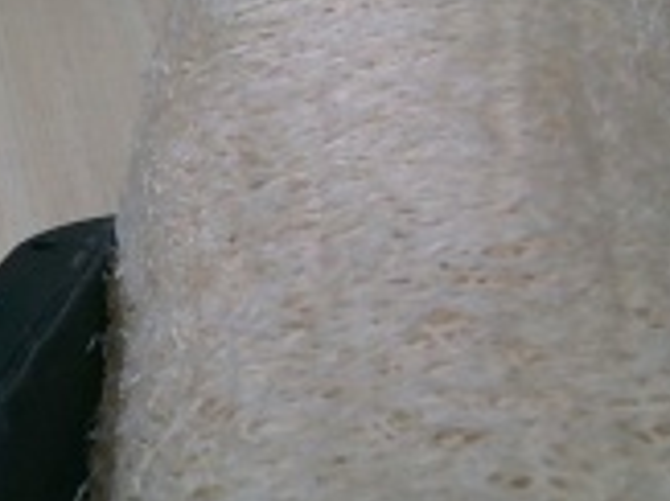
More than 0.1 m between the camera and the spot at pixel (55, 285)? Answer yes or no. Answer: no
More than 0.02 m between the camera and the spot at pixel (548, 457)? Answer yes or no. Answer: yes
More than 0.02 m between the camera and the spot at pixel (396, 490)? Answer yes or no. Answer: yes
More than 0.35 m between the camera and the spot at pixel (6, 170)? Answer yes or no. Answer: no
More than 0.02 m between the camera and the spot at pixel (425, 379)? Answer yes or no. Answer: yes
More than 0.4 m between the camera and the spot at pixel (158, 18)? Answer yes or no. Answer: no
How far does the camera sit from the spot at pixel (39, 39)? Answer: 0.180 m
